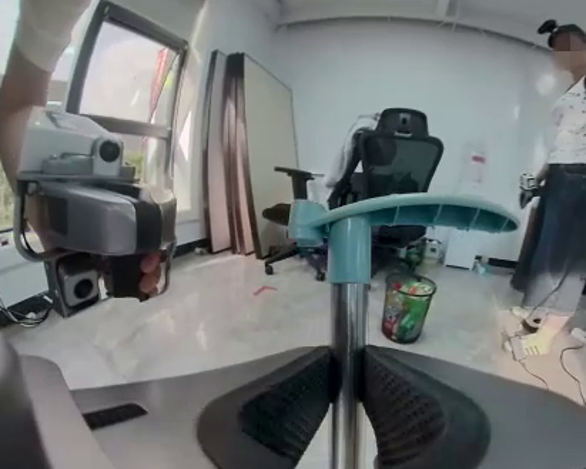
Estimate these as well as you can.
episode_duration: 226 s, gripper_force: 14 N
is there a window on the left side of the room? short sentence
Yes, there's a window on the left.
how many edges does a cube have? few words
12 edges
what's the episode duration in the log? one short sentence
The episode duration is 226 s.
The point at 190,66 vs the black office chair located at 392,181, which is nearer the lens?
the black office chair located at 392,181
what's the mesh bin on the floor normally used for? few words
Holding trash
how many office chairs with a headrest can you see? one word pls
One
